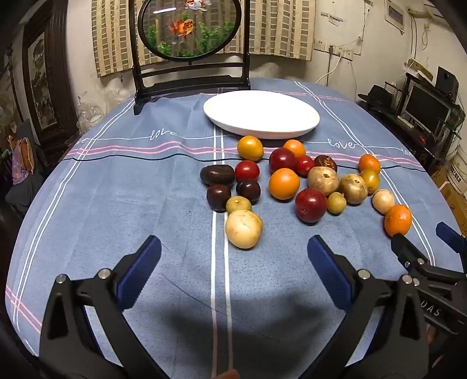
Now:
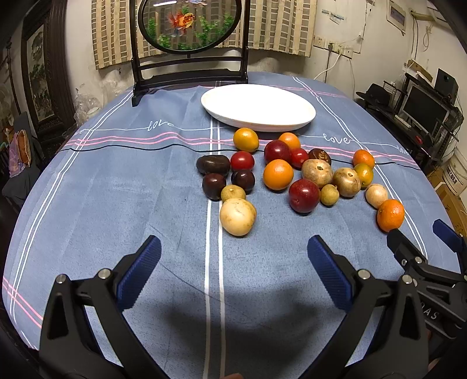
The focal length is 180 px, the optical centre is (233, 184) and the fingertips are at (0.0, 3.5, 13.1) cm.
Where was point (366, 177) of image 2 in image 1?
[372, 182]
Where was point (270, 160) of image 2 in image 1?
[275, 169]
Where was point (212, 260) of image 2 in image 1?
[218, 273]
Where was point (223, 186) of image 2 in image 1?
[228, 197]
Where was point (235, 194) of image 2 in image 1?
[241, 206]
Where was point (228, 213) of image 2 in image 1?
[234, 226]
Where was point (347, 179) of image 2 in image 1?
[354, 186]
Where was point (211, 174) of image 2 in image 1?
[215, 185]
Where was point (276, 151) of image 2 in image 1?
[282, 159]
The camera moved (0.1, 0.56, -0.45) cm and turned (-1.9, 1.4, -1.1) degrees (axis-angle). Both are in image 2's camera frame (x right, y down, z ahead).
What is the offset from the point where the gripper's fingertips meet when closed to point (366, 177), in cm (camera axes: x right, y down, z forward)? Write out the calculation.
Match in image 1: (372, 182)
Lens distortion: too large to triangulate
Estimated depth: about 21.7 cm
Right of the camera: about 20.2 cm
Down from the camera: about -1.1 cm
From the fingertips = (right, down, depth) - fingertips = (20.2, -1.1, 21.7) - (0.0, 3.5, 13.1) = (20.2, -4.6, 8.6) cm
Is that point where the fingertips would close? no
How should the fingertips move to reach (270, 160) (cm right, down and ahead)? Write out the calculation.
Match in image 1: (275, 169)
Lens distortion: small
Without the rotation = (275, 169) rotated by (1.9, -1.4, 1.1) degrees = (271, 164)
Disparity in y = 164 - 160 = 4 px, too small to triangulate
Estimated depth: about 23.9 cm
Right of the camera: about 5.1 cm
Down from the camera: about -3.3 cm
From the fingertips = (right, down, depth) - fingertips = (5.1, -3.3, 23.9) - (0.0, 3.5, 13.1) = (5.1, -6.8, 10.8) cm
Is that point where the fingertips would close? no
